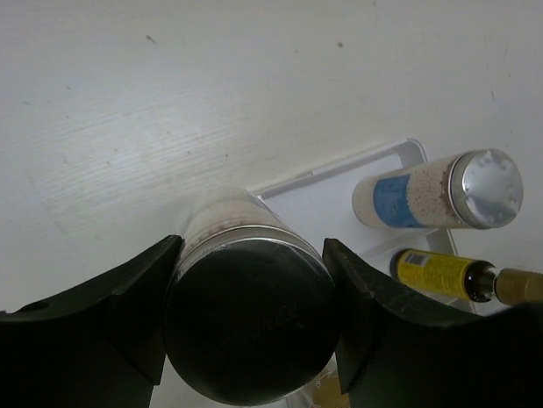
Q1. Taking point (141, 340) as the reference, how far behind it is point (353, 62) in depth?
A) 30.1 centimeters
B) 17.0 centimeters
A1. A

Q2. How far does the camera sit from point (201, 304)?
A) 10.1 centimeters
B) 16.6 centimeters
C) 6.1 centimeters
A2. A

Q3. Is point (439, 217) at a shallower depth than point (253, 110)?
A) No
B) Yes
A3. B

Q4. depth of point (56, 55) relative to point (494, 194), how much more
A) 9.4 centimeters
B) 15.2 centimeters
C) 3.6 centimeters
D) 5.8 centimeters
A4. D

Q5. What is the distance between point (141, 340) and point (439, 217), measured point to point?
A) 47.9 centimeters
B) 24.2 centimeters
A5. B

